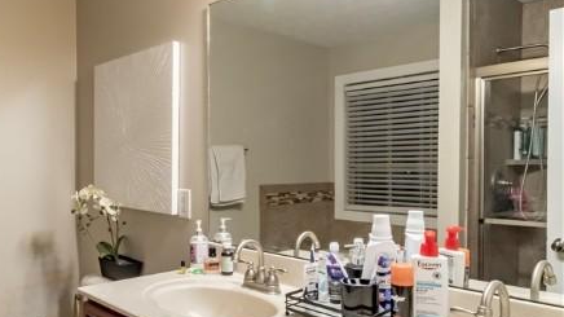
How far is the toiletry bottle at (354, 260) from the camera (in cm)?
140.6
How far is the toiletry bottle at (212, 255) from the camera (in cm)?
187.0
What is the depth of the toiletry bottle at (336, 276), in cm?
132.4
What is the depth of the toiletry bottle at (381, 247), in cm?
129.6
